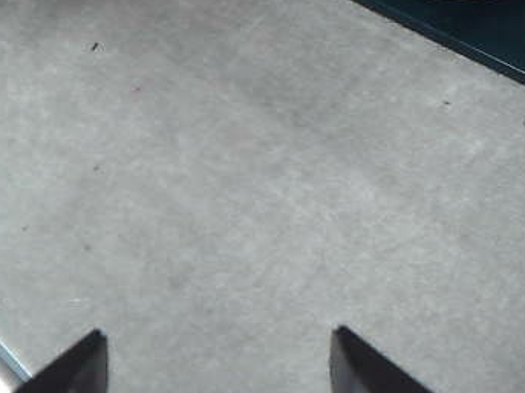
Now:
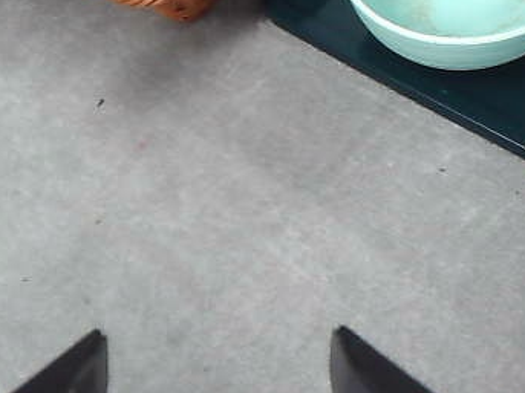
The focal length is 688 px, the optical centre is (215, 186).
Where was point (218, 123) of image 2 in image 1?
[215, 63]
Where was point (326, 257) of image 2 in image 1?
[329, 196]
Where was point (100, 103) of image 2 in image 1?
[94, 47]
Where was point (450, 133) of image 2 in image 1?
[455, 65]
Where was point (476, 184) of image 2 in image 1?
[482, 115]
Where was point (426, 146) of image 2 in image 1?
[430, 78]
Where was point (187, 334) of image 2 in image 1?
[189, 277]
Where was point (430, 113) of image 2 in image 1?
[434, 45]
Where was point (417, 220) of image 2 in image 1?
[421, 155]
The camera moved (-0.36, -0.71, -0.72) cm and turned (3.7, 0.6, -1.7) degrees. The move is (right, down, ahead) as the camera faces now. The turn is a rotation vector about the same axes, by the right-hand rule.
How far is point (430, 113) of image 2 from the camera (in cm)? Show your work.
Same point in image 1: (434, 45)
Lens distortion: small
Without the rotation = (434, 45) rotated by (-3.7, -0.6, 1.7) degrees = (427, 97)
Disparity in y = 97 − 113 = -16 px
Pixels from centre = 97 − 186 = -89 px
Depth = (focal length × move down − pixels from centre × move ahead) / disparity = (688 × (-0.71) − (-89) × (-0.72)) / (-16) = (-488.48 − 64.08) / (-16) = -552.56 / (-16) = 34.5 cm
